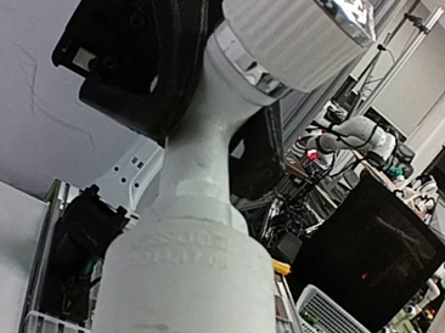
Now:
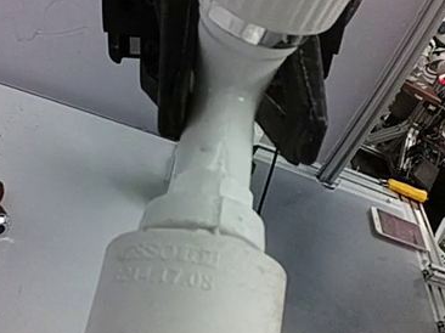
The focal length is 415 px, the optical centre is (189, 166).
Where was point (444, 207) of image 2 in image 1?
[305, 277]
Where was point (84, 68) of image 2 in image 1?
out of view
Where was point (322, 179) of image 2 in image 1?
hidden
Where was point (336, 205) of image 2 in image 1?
hidden
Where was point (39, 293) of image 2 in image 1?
out of view
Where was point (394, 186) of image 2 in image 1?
hidden
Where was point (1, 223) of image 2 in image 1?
out of view
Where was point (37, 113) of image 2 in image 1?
out of view
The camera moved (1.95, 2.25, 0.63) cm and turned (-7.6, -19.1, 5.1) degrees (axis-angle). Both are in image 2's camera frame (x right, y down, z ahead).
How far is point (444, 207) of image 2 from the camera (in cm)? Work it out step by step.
In image 1: (305, 277)
Lens distortion: too large to triangulate
Depth by eye ~ 136.4 cm
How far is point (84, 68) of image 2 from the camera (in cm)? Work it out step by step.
In image 1: out of view, so can't triangulate
Depth by eye ~ 70.8 cm
